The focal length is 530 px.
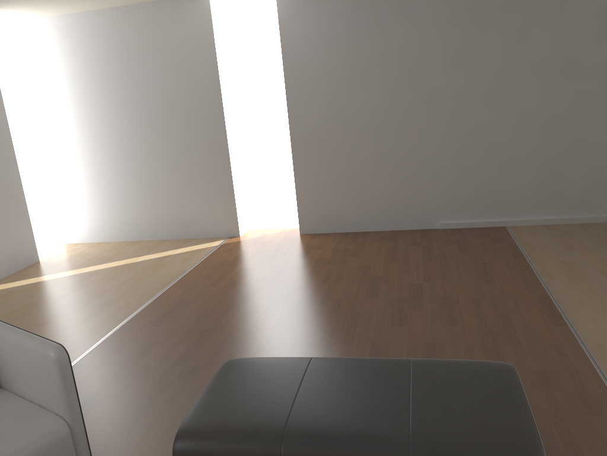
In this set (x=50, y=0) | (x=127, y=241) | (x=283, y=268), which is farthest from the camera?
(x=127, y=241)

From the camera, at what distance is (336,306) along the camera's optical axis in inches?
148

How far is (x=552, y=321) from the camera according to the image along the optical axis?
3.21m

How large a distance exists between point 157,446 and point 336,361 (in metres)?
0.91

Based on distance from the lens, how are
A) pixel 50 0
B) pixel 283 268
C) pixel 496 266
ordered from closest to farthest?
pixel 496 266, pixel 283 268, pixel 50 0

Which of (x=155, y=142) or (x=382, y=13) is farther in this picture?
(x=155, y=142)

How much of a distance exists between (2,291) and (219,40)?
3291 millimetres

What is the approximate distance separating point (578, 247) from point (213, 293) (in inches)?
123

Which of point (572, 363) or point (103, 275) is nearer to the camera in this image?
point (572, 363)

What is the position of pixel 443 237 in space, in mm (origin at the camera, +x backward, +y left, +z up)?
(-5175, -1374, -96)

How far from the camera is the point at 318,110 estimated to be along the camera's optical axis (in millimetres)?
5462

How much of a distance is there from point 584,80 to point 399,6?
187 cm

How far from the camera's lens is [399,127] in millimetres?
5341

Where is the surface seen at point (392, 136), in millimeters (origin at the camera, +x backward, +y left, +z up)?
(-5376, -906, 931)

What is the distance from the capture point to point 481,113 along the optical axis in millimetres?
5146

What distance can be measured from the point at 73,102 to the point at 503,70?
464 centimetres

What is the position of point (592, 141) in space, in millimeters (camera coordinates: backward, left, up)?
(-5011, -2755, 822)

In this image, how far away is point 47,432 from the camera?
1936 mm

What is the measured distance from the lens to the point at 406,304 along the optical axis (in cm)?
367

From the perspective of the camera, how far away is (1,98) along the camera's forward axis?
536cm

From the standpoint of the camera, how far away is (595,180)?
16.7 feet

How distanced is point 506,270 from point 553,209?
1.51 meters

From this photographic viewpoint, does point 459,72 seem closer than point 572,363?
No
